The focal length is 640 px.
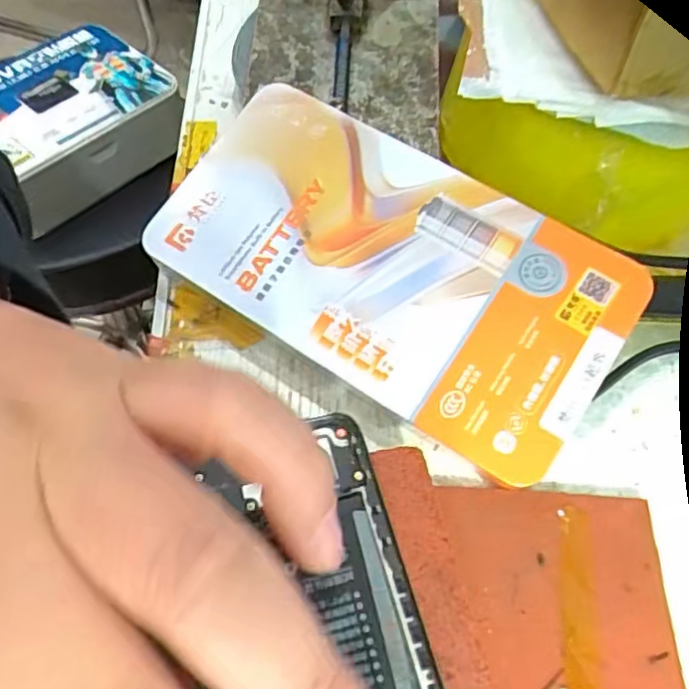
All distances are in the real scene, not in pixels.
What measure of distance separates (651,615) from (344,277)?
0.15m

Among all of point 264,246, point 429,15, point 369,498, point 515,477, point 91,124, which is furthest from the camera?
point 91,124

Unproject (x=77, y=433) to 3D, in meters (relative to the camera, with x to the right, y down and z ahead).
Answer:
(-0.049, 0.016, 0.118)

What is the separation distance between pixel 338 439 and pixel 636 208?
153mm

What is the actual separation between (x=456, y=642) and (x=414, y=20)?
10.85 inches

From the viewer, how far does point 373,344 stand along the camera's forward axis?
0.729 feet

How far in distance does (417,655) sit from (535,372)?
0.10m

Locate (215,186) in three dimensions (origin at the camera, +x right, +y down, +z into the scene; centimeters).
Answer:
(-5.0, -6.2, 25.0)

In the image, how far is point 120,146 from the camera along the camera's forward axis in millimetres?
631

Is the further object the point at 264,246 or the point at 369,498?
the point at 264,246

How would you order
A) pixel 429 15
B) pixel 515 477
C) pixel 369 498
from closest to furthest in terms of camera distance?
pixel 369 498 → pixel 515 477 → pixel 429 15

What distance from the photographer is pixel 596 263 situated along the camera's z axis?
0.22m

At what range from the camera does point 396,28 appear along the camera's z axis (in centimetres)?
31.1

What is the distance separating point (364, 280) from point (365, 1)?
6.44 inches

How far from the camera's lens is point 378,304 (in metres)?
0.23

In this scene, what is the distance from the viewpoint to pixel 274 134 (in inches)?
9.98

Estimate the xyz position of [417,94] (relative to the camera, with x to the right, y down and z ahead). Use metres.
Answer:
(0.034, -0.115, 0.294)

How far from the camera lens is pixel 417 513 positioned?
7.12 inches

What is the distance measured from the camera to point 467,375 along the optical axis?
0.21 m

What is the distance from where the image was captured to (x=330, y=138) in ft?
0.81

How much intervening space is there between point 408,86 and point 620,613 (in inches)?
9.12

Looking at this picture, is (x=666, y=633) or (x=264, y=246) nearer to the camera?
(x=666, y=633)

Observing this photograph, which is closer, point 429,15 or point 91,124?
point 429,15
